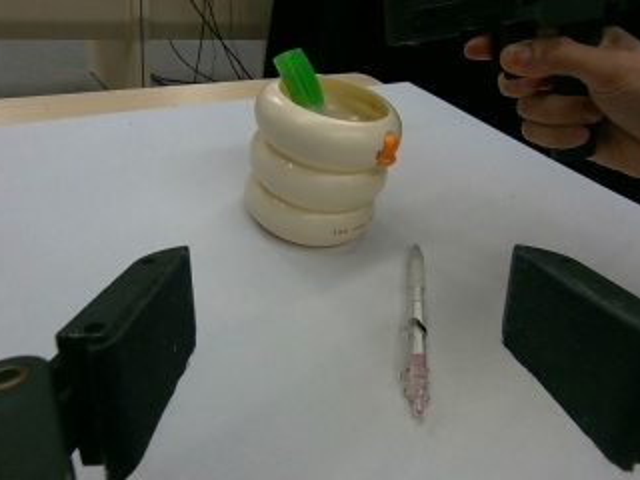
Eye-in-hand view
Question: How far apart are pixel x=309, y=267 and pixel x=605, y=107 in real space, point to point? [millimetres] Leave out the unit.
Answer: 206

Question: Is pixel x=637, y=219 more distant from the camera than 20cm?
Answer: yes

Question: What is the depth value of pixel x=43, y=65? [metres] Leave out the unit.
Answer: 2.041

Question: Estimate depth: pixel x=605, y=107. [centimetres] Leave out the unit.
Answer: 25.4

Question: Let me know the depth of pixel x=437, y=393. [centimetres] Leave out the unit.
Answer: 24.5

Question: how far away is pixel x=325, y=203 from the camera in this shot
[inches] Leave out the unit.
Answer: 11.4

